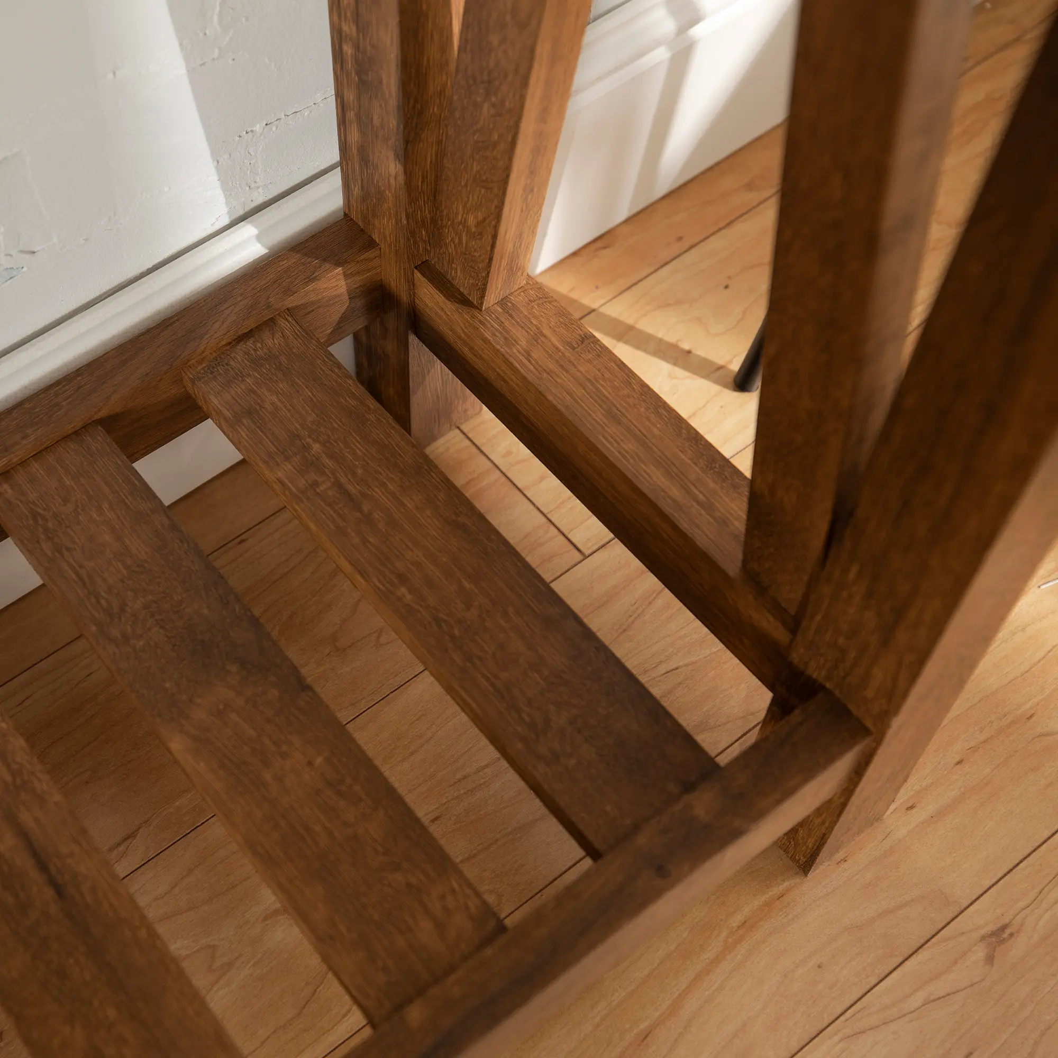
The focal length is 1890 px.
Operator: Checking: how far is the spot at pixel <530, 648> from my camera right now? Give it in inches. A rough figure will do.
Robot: 36 in.
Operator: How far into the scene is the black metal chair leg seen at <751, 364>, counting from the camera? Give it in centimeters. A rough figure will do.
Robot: 115 cm.
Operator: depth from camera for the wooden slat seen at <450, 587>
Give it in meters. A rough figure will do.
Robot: 0.93 m.
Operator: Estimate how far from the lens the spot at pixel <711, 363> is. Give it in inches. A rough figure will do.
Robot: 47 in.
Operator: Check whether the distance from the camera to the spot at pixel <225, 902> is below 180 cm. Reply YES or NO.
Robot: YES.
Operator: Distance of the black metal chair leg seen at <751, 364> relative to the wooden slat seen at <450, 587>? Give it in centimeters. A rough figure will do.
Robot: 31 cm.
